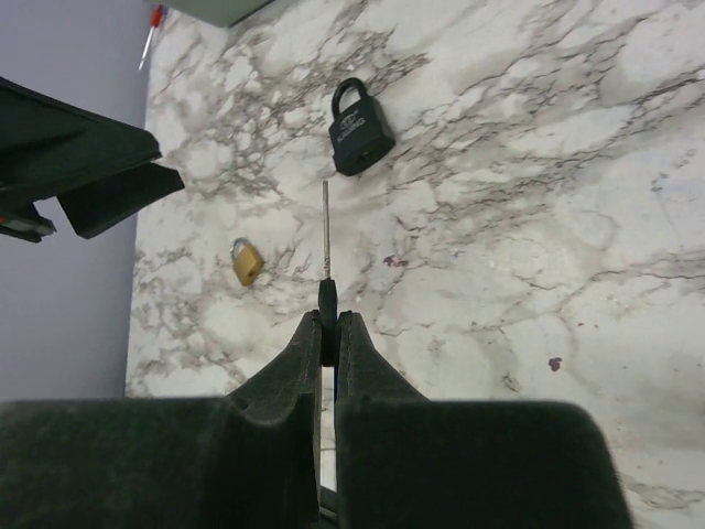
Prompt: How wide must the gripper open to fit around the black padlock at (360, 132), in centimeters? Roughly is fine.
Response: 5 centimeters

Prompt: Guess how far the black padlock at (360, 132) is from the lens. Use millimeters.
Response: 365 millimeters

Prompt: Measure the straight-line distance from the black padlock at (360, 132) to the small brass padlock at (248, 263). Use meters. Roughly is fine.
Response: 0.20 meters

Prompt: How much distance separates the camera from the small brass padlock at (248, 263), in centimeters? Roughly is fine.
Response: 48 centimeters

